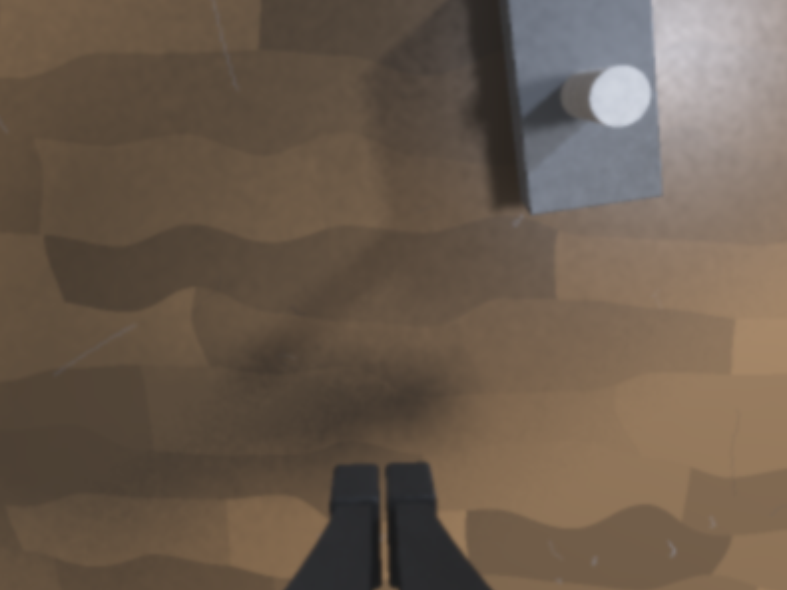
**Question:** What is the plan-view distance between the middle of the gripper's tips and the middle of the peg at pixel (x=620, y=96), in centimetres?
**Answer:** approx. 8.8 centimeters

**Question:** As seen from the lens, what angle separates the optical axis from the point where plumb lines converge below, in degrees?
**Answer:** approx. 17 deg

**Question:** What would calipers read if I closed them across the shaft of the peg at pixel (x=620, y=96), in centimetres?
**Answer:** approx. 1.3 centimeters

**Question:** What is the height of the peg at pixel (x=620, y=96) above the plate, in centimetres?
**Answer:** approx. 4.2 centimeters

